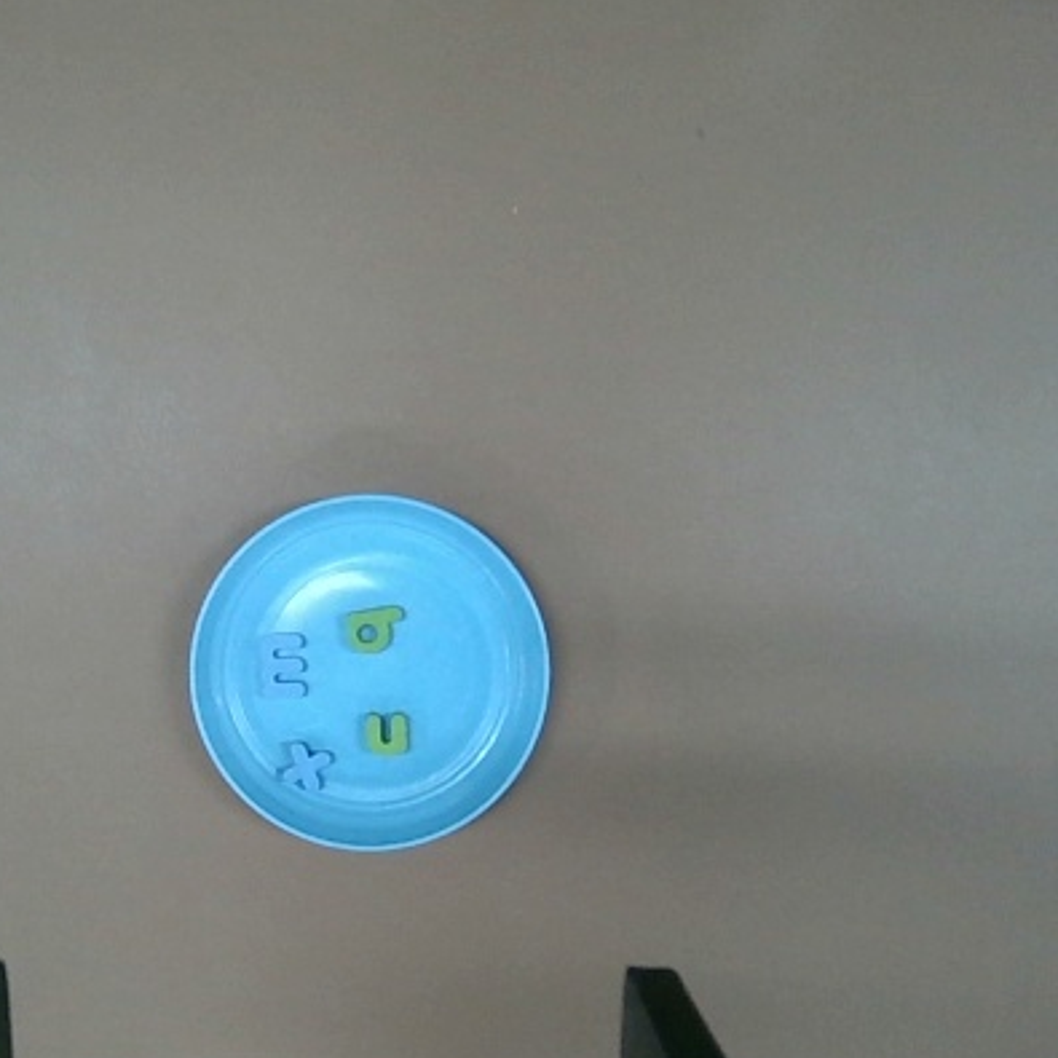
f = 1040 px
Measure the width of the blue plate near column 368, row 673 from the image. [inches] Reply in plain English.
7.8 inches

